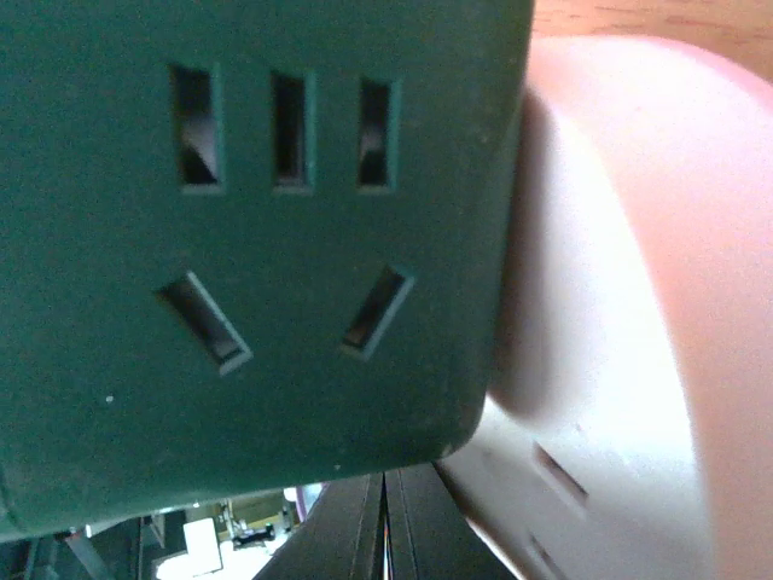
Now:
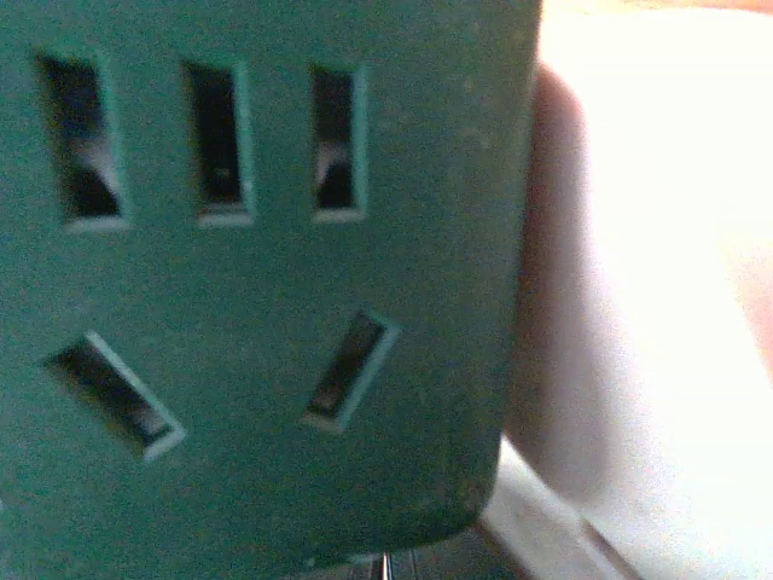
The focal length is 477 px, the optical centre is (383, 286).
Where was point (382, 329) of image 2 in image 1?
moved
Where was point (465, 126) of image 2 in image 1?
moved
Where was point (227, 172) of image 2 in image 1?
moved
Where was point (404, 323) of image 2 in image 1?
moved
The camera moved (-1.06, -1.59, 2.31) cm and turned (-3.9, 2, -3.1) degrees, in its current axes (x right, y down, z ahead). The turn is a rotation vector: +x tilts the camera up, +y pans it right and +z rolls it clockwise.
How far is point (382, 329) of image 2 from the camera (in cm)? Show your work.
Match in image 1: it moved, so can't triangulate
Estimated depth ≈ 5.3 cm
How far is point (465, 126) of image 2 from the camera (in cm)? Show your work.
Match in image 1: it moved, so can't triangulate
Estimated depth ≈ 4.9 cm
